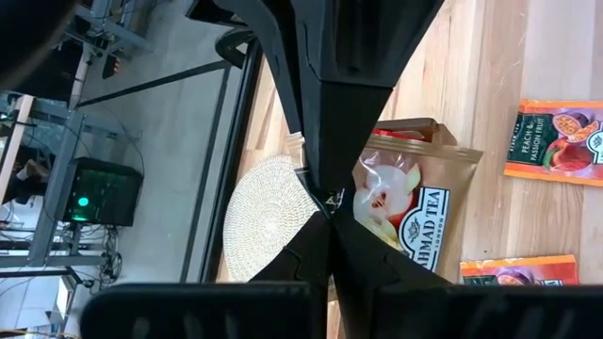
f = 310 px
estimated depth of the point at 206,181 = 75.1 inches
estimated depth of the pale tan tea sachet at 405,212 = 4.7 inches
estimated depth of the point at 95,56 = 144.9 inches
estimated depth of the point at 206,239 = 18.2 inches
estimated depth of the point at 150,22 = 121.5 inches
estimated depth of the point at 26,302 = 95.9 inches
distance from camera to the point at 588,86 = 9.1 inches
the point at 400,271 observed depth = 2.5 inches
